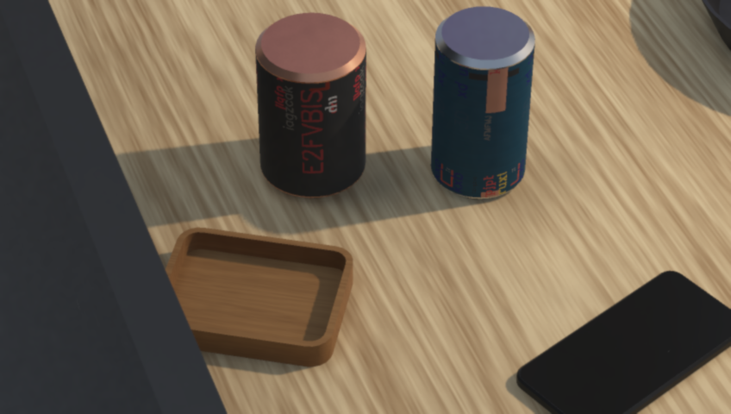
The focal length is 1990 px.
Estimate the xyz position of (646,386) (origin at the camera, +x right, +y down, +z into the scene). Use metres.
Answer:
(0.175, 0.112, 1.233)

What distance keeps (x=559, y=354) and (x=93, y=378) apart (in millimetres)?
500

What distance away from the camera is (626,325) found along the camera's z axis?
1.272m

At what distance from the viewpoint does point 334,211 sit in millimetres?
1362

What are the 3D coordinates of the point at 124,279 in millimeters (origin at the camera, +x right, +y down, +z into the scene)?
(-85, 25, 697)

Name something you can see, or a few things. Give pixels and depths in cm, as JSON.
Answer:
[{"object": "can", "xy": [481, 101], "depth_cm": 130.8}]

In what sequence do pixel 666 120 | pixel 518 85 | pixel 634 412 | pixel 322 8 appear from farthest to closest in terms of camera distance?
1. pixel 322 8
2. pixel 666 120
3. pixel 518 85
4. pixel 634 412

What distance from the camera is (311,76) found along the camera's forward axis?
129.8 cm

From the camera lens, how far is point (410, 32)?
151.0 centimetres

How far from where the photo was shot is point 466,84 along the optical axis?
1301 millimetres

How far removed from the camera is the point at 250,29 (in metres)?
1.512

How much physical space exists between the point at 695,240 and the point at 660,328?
9.7cm

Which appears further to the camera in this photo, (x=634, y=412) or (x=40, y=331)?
(x=634, y=412)

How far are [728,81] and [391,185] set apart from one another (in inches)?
10.86

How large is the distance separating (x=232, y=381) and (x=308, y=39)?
0.239 m

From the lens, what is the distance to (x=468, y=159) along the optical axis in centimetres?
134.4

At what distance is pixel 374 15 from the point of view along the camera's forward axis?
1525mm

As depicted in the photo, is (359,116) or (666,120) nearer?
(359,116)
